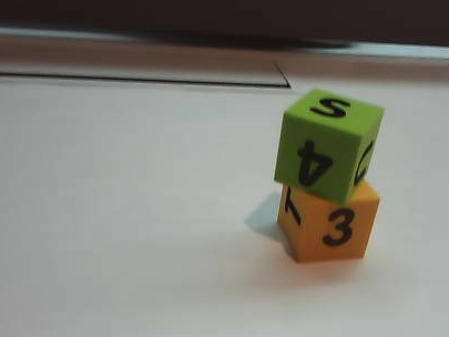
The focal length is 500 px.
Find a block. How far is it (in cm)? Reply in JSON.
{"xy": [330, 129], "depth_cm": 29.8}
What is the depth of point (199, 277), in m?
0.321
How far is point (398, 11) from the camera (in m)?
0.721
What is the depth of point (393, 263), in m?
0.358
